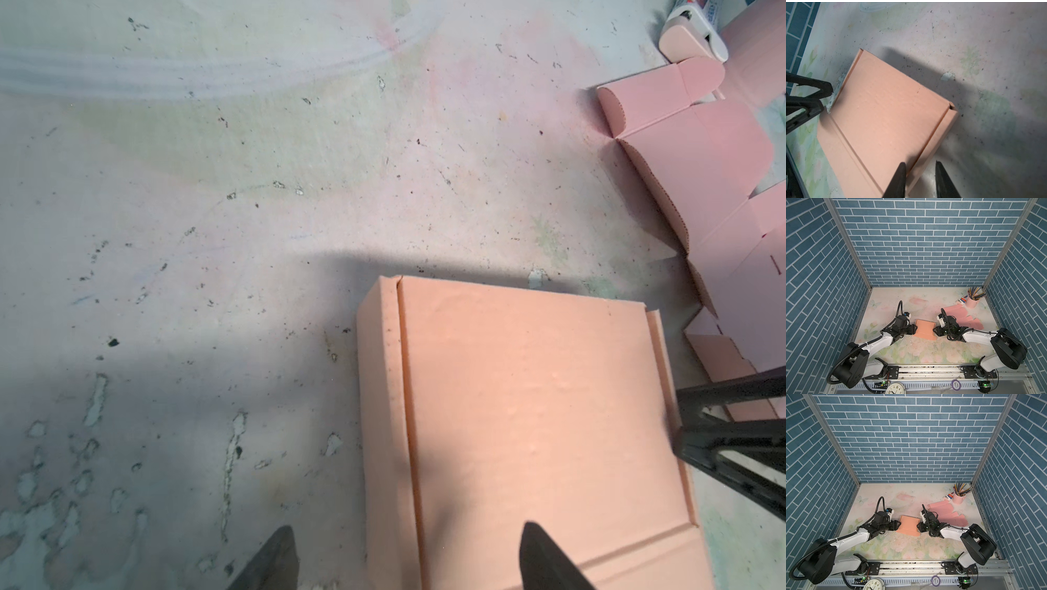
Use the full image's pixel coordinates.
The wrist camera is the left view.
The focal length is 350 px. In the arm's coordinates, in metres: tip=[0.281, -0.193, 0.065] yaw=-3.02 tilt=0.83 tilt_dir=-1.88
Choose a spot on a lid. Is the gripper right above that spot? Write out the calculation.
Lid: pixel (542, 408)
Where the gripper would land: (343, 506)
Gap right in the picture ≈ 0.068 m
Gap up in the picture ≈ 0.035 m
Picture right, in the arm's axes = (cos(yaw), sin(yaw)) = (cos(-3.02), sin(-3.02)) = (-0.993, -0.121)
Picture up, in the arm's axes = (-sin(yaw), cos(yaw)) = (0.121, -0.993)
Move = gap right · picture right + gap up · picture up = 0.068 · (-0.993, -0.121) + 0.035 · (0.121, -0.993) = (-0.063, -0.043) m
New position = tip + move = (0.281, -0.193) + (-0.063, -0.043) = (0.218, -0.236) m
Length of the move = √((-0.063)² + (-0.043)²) = 0.076 m
Lined up (within 0.02 m)? 0.076 ≥ 0.02, so no
